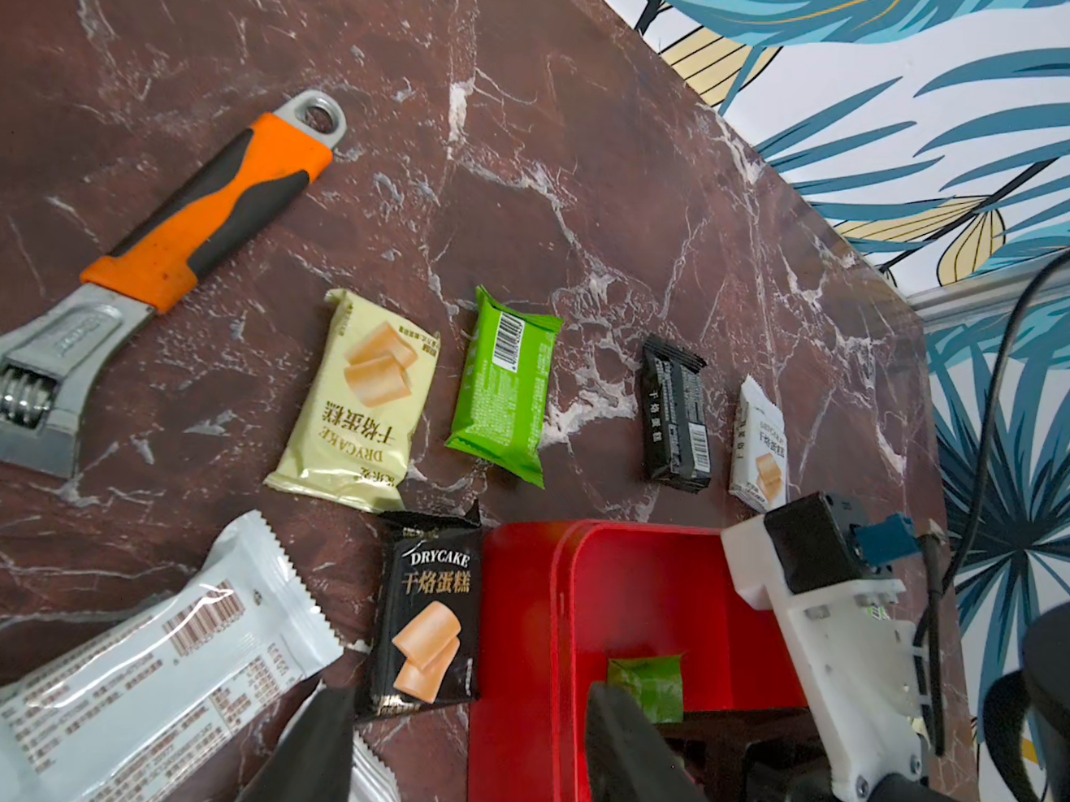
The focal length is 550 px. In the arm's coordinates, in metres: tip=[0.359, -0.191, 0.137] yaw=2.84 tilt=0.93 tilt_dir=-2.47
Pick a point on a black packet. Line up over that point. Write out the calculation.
Black packet: at (677, 459)
Spot straight below the gripper: (274, 636)
Error right in the picture ≈ 0.219 m
Error up in the picture ≈ 0.071 m
Picture right, in the arm's axes = (cos(yaw), sin(yaw)) = (cos(2.84), sin(2.84)) = (-0.955, 0.297)
Picture up, in the arm's axes = (-sin(yaw), cos(yaw)) = (-0.297, -0.955)
Move = error right · picture right + error up · picture up = 0.219 · (-0.955, 0.297) + 0.071 · (-0.297, -0.955) = (-0.230, -0.003) m
Goal = tip + move = (0.359, -0.191) + (-0.230, -0.003) = (0.129, -0.194) m
Distance to move = √((-0.230)² + (-0.003)²) = 0.230 m
Lined up to begin with (within 0.02 m)? 0.230 ≥ 0.02, so no
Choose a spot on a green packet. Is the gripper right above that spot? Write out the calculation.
Green packet: at (499, 418)
Spot straight below the gripper: (274, 636)
Error right in the picture ≈ 0.094 m
Error up in the picture ≈ 0.078 m
Picture right, in the arm's axes = (cos(yaw), sin(yaw)) = (cos(2.84), sin(2.84)) = (-0.955, 0.297)
Picture up, in the arm's axes = (-sin(yaw), cos(yaw)) = (-0.297, -0.955)
Move = error right · picture right + error up · picture up = 0.094 · (-0.955, 0.297) + 0.078 · (-0.297, -0.955) = (-0.113, -0.047) m
Goal = tip + move = (0.359, -0.191) + (-0.113, -0.047) = (0.246, -0.238) m
Distance to move = √((-0.113)² + (-0.047)²) = 0.122 m
Lined up (within 0.02 m)? 0.122 ≥ 0.02, so no
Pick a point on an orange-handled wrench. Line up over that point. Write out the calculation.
Orange-handled wrench: at (277, 154)
Spot straight below the gripper: (274, 636)
Error right in the picture ≈ -0.012 m
Error up in the picture ≈ 0.163 m
Picture right, in the arm's axes = (cos(yaw), sin(yaw)) = (cos(2.84), sin(2.84)) = (-0.955, 0.297)
Picture up, in the arm's axes = (-sin(yaw), cos(yaw)) = (-0.297, -0.955)
Move = error right · picture right + error up · picture up = -0.012 · (-0.955, 0.297) + 0.163 · (-0.297, -0.955) = (-0.037, -0.159) m
Goal = tip + move = (0.359, -0.191) + (-0.037, -0.159) = (0.322, -0.350) m
Distance to move = √((-0.037)² + (-0.159)²) = 0.163 m
Lined up to begin with (within 0.02 m)? 0.163 ≥ 0.02, so no
